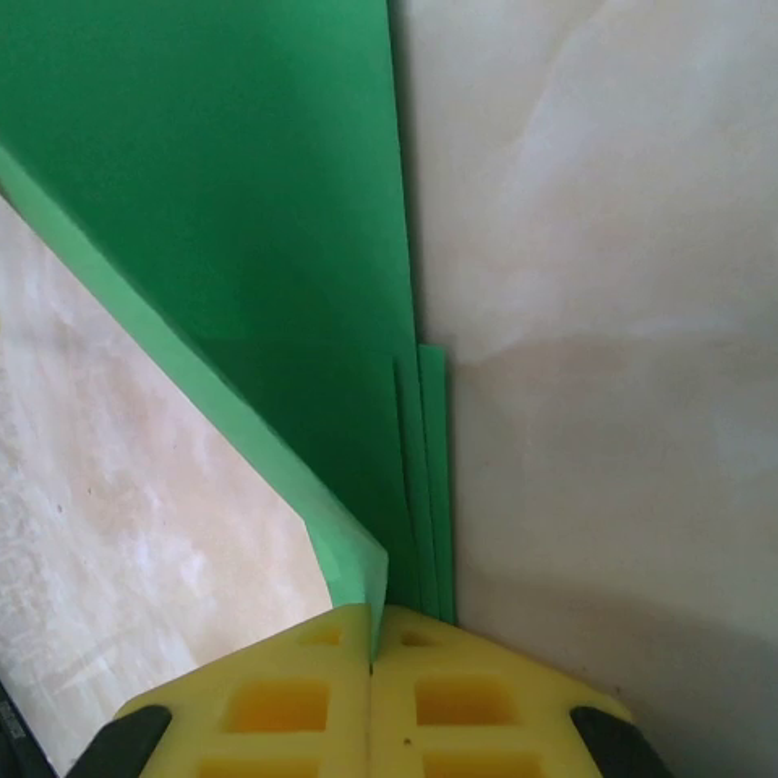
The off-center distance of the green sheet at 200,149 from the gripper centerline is 21 millimeters left.
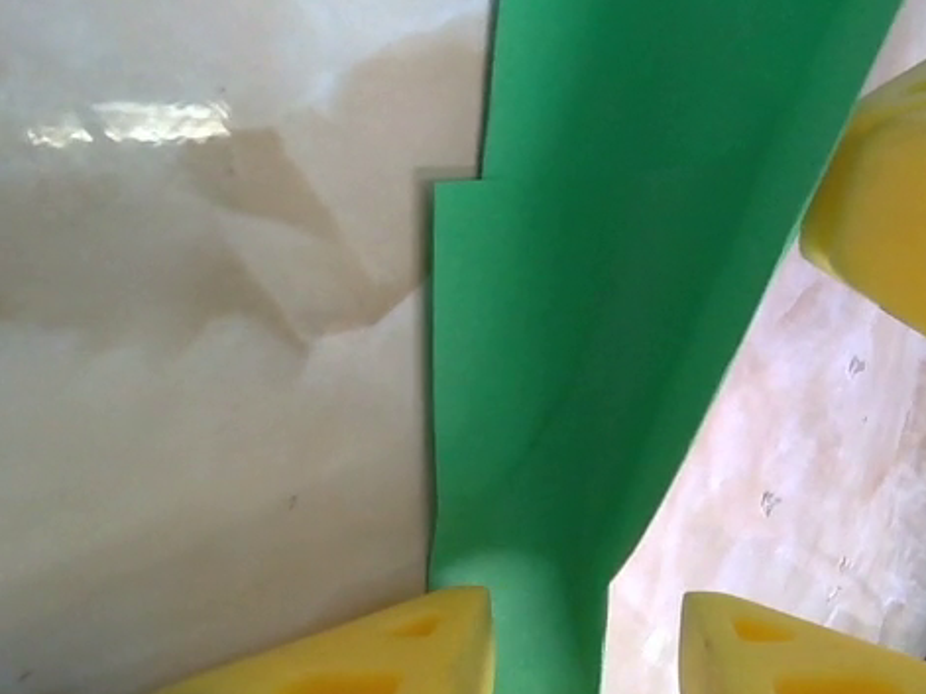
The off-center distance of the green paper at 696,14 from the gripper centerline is 11 millimeters right.
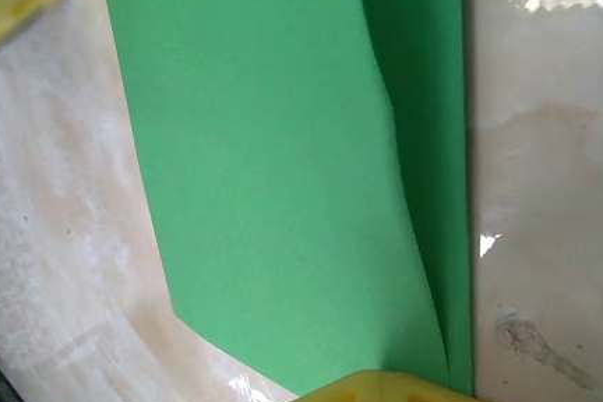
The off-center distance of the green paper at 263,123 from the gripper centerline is 21 millimeters left.
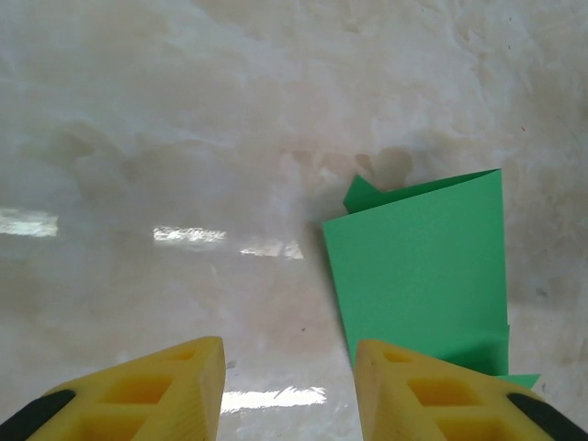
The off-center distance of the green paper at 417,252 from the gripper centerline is 61 millimeters right.
